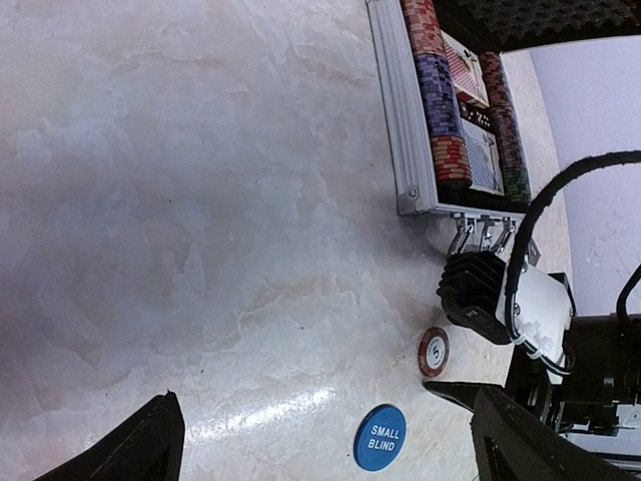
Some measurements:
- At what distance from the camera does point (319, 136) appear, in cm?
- 21.0 centimetres.
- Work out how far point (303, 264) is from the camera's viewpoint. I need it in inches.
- 7.6 inches.
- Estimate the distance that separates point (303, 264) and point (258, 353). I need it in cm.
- 5.4 centimetres.
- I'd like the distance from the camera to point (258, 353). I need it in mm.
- 171 millimetres.
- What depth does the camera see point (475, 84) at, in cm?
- 31.1 centimetres.
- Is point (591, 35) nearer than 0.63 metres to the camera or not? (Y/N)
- Y.
